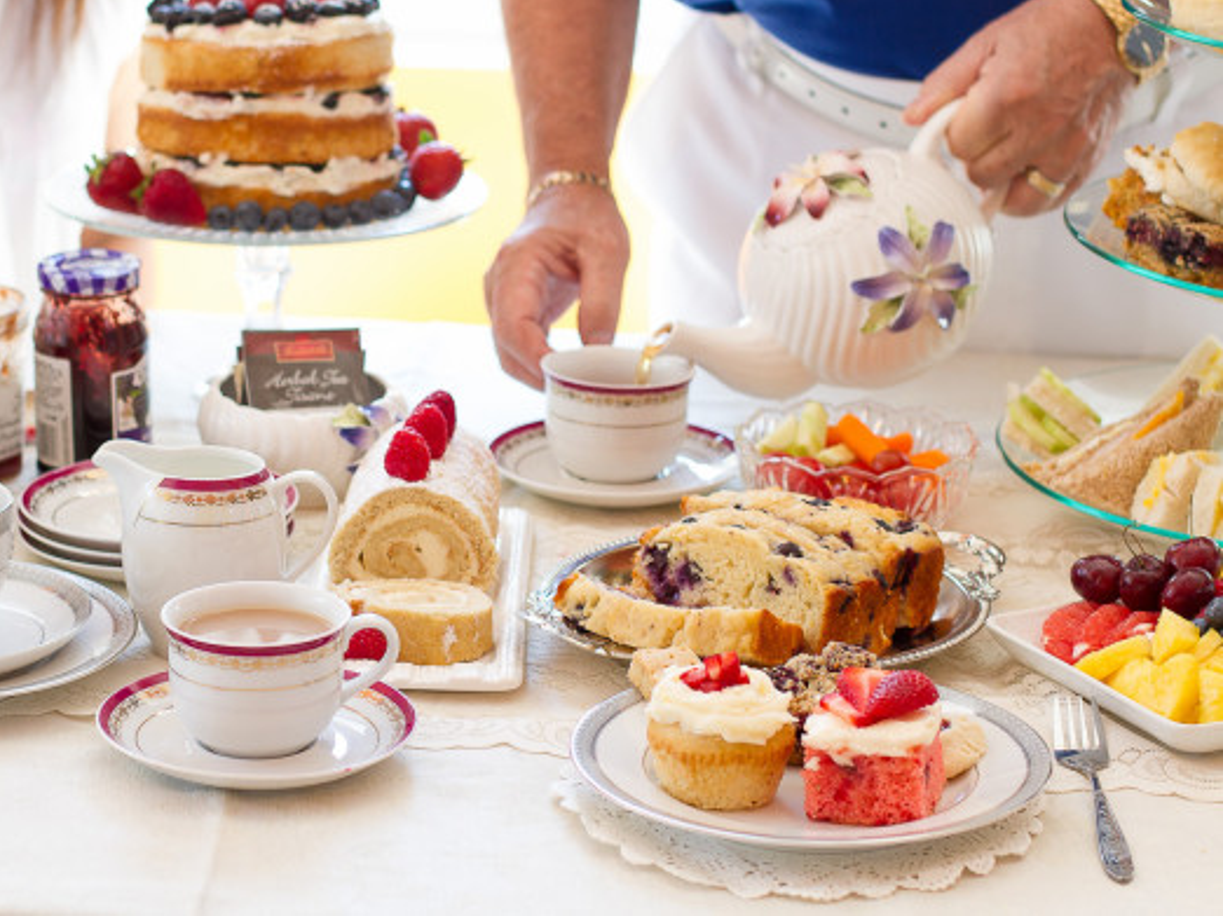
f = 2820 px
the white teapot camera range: 150 cm
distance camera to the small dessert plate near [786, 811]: 120 cm
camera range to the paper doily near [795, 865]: 119 cm
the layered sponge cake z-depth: 173 cm
